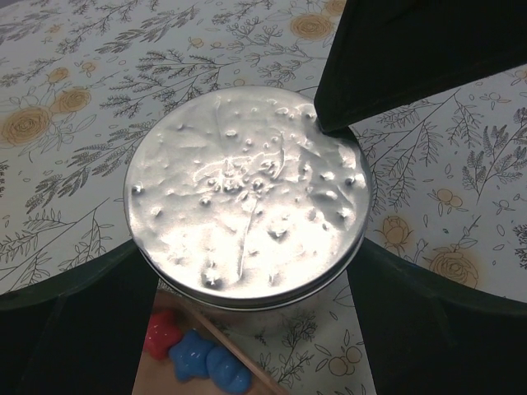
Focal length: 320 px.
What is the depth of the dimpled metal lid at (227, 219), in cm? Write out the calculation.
Physical size ≈ 7.3 cm
Edges: (167, 281), (318, 127)
Size in the image = √((318 − 167)² + (281 − 127)²) = 216 px
Distance = focal length × physical size / size in the image = 320 × 7.3 / 216 = 10.8 cm
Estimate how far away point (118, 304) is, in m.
0.102
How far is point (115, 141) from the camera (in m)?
0.245
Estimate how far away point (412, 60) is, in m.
0.083
